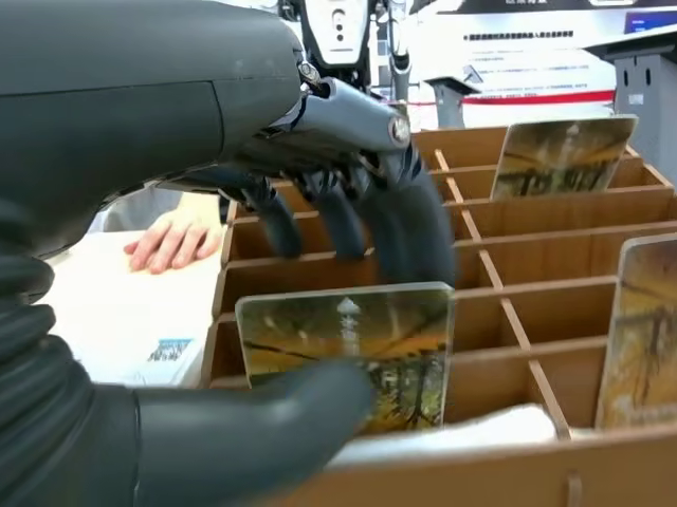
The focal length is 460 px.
How far is the spot at (457, 216) from me, looking through this camera?
1. 20 centimetres
2. 10 centimetres
3. 40 centimetres
4. 82 centimetres
-> 1. 20 centimetres
how far away is the spot at (492, 224) from the camera in this shot
1. 12 centimetres
2. 20 centimetres
3. 34 centimetres
-> 2. 20 centimetres
Tell me the distance from the camera to the spot at (528, 150).
1. 9 centimetres
2. 4 centimetres
3. 18 centimetres
4. 2 centimetres
-> 3. 18 centimetres
Hey, which is nearer the camera, the spot at (522, 192) or the spot at (325, 43)?
1. the spot at (522, 192)
2. the spot at (325, 43)
-> 1. the spot at (522, 192)
Using depth, how far is the spot at (492, 224) from the spot at (522, 192), in cm? Round it.
-> 2 centimetres
Estimate how far from the lens the spot at (551, 155) is.
1. 31 centimetres
2. 11 centimetres
3. 19 centimetres
-> 3. 19 centimetres
How far is the spot at (551, 155) to the spot at (457, 216)?
1. 15 centimetres
2. 5 centimetres
3. 8 centimetres
-> 2. 5 centimetres
Estimate the real-world distance between the spot at (528, 150) and the spot at (325, 43).
1. 112 centimetres
2. 180 centimetres
3. 70 centimetres
-> 2. 180 centimetres
